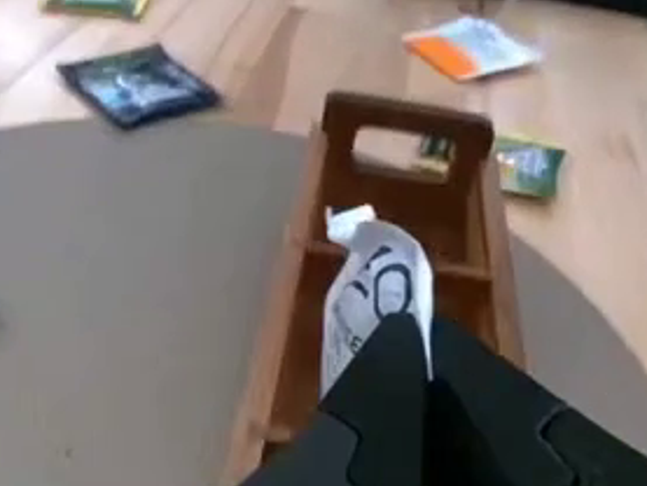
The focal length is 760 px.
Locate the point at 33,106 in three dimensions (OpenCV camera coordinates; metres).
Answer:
(-0.149, -0.071, 0.393)

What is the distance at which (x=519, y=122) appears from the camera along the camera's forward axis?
1.463ft

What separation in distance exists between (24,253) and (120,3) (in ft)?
0.832

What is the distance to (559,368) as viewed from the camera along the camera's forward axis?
291 millimetres

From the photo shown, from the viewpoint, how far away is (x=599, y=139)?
442mm

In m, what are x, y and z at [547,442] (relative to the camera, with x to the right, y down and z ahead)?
(0.020, 0.018, 0.067)

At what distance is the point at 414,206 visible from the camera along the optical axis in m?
0.326

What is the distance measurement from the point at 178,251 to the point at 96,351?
62 mm

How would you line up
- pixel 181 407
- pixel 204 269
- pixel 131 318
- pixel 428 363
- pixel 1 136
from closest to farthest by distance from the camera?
pixel 428 363 < pixel 181 407 < pixel 131 318 < pixel 204 269 < pixel 1 136

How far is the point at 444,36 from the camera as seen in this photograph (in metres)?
0.529

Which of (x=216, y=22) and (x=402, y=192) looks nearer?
(x=402, y=192)

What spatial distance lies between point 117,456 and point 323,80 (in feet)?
0.917

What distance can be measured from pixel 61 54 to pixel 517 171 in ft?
0.878

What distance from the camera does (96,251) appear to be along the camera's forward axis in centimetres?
31.2

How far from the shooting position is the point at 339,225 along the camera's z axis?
0.439 ft

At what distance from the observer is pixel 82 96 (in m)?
0.406

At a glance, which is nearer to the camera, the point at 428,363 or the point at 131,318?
the point at 428,363

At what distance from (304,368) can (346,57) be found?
0.283 meters

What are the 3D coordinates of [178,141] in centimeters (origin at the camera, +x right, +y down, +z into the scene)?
(-7.3, -5.1, 38.3)

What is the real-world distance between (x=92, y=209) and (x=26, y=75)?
129mm

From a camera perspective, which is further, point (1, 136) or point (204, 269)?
point (1, 136)

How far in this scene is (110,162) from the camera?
0.361 m

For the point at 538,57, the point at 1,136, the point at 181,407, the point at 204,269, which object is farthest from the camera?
the point at 538,57
